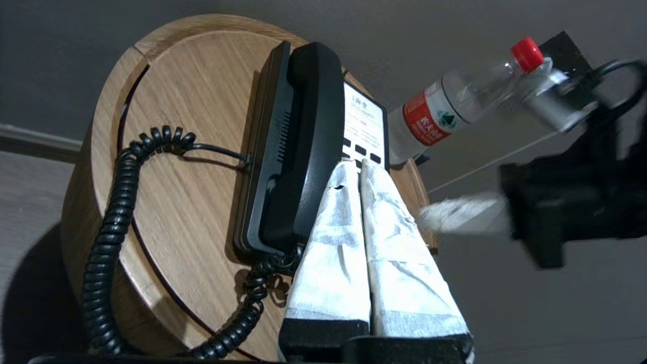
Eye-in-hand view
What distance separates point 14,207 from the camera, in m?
Around 0.663 meters.

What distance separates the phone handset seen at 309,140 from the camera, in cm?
Approximately 27.4 centimeters.

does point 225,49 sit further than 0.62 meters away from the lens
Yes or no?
No.

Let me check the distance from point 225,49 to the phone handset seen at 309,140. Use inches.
6.5 inches or so.

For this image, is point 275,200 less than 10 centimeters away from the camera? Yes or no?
No.

